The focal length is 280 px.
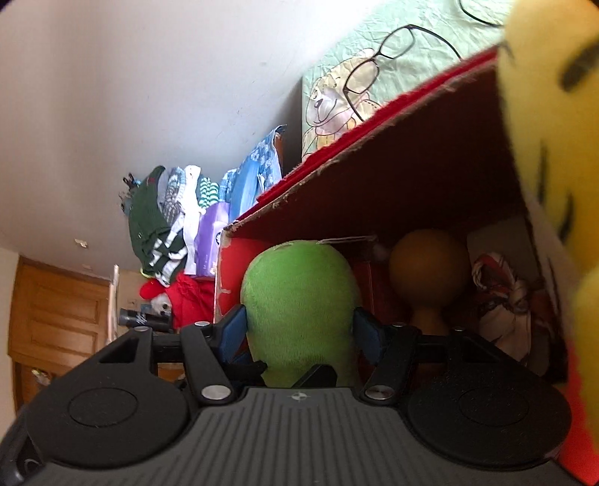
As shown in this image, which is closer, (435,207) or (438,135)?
(438,135)

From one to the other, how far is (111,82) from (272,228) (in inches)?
22.56

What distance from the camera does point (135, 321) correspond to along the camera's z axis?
0.753 meters

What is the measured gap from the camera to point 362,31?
0.351 meters

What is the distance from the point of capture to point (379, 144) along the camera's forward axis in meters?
0.115

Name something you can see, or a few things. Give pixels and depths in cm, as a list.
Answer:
- red cardboard box (359, 150): 11.9 cm
- green plush toy (300, 295): 12.2 cm

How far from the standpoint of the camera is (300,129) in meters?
0.624

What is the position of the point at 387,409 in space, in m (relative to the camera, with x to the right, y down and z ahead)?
(0.019, 0.036, 0.051)

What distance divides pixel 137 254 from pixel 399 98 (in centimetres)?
70.7

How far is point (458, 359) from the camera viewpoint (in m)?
0.065

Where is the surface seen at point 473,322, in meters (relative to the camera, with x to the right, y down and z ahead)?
(0.108, 0.049, 0.145)

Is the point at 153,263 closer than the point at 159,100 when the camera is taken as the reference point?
No

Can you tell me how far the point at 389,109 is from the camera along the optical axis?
10.4cm

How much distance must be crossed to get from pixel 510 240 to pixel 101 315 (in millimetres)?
2591

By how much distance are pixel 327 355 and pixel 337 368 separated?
0.033 ft

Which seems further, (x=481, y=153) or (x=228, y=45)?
(x=228, y=45)

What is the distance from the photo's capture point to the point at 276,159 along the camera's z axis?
1.633ft

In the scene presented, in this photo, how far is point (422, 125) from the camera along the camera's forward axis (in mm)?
100
